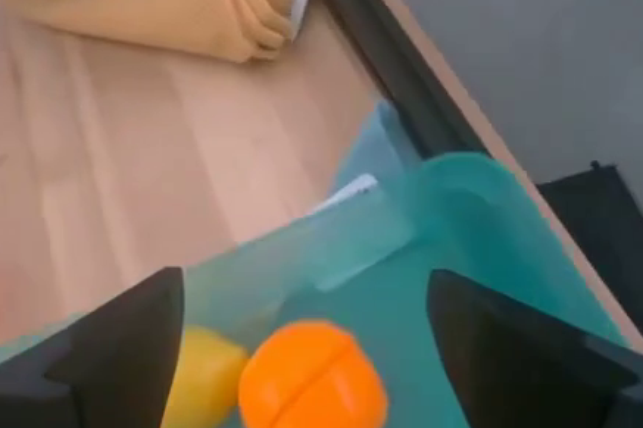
Q1. Would a gripper entering from the left border of the photo reach the yellow lemon sooner than one entering from the right border?
A1. yes

Q2. Which side of the yellow lemon, right or left as the camera sees it, would you poke so that it slides closer to the orange toy fruit located at <312, 394>?
A2. left

